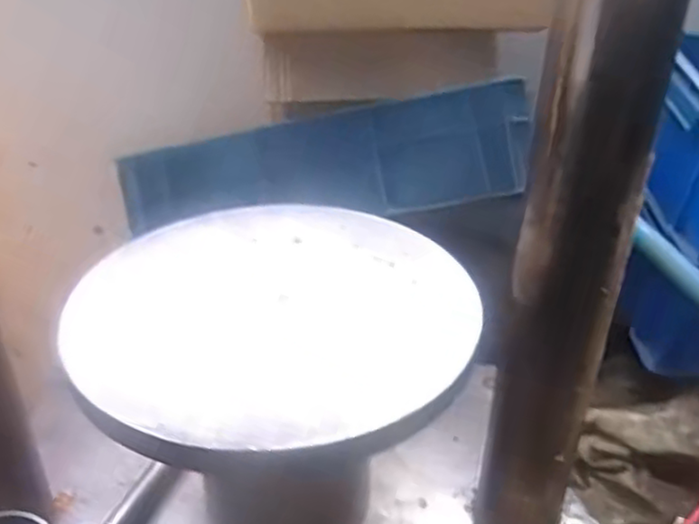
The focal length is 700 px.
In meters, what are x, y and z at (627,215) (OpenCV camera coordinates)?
(0.154, -0.026, 0.386)

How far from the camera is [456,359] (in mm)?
403

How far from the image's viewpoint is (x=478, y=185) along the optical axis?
67.4 centimetres

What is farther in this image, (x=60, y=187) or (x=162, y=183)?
(x=60, y=187)

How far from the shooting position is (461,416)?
0.642 meters

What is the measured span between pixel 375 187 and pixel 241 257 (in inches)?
9.38

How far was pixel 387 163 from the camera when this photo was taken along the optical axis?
685 millimetres

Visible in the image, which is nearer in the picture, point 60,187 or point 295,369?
point 295,369

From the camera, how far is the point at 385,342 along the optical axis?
417 millimetres

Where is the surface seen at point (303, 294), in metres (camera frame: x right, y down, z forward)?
(-0.030, 0.021, 0.462)

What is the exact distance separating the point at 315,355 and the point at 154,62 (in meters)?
0.753

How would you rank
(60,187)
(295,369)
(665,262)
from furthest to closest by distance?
(60,187) → (665,262) → (295,369)

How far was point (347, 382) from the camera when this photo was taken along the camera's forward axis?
385 millimetres

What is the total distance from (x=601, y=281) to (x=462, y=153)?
11.46 inches

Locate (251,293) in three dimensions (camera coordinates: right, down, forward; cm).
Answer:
(-6.4, 2.0, 45.8)

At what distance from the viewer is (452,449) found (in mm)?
602

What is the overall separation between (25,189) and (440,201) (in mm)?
627

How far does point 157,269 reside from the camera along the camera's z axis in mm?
472

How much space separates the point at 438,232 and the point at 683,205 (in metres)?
0.248

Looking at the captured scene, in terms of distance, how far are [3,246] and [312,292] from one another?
2.359 ft

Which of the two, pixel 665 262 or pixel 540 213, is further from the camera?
pixel 665 262

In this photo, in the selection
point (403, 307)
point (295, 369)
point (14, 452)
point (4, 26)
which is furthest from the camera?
point (4, 26)

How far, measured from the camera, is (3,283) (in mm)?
1031
